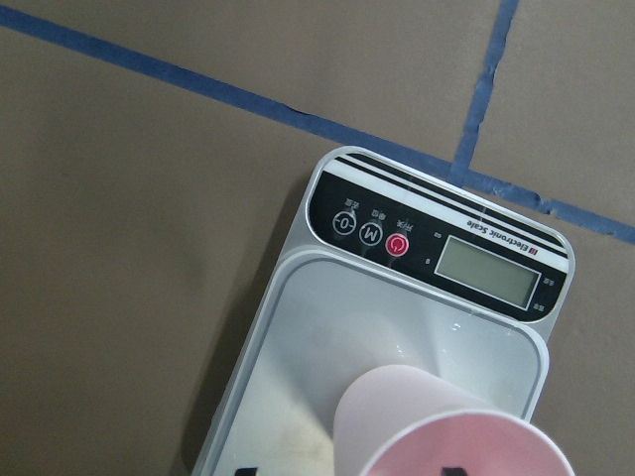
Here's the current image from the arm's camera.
What depth would a depth sensor at the camera report for the surface at (620, 265), in mm? Tell me briefly. Answer: It's roughly 267 mm from the lens.
What's the distance to the surface at (321, 264) from the camera position, in mm? Tell me briefly. Answer: Estimated at 219 mm.
Give me the range from the camera to the surface at (591, 179). [mm] Tell me briefly. Answer: Estimated at 264 mm.
please estimate depth for the surface at (142, 175)
[mm] Tell me briefly. Answer: The depth is 241 mm.
So how far away from us is the surface at (314, 193) in this picture, in mm? Tell me briefly. Answer: I'd estimate 232 mm.
Report the depth value at the surface at (471, 327). [mm] Tell me briefly. Answer: It's roughly 227 mm from the lens.
What is the distance between the surface at (142, 175) and the surface at (620, 265), measured point to point, in mm? Tell me briefly. Answer: Roughly 273 mm in a straight line.
How far back from the lens is the surface at (364, 113), in mm? Tell me briefly. Answer: 250 mm or so.
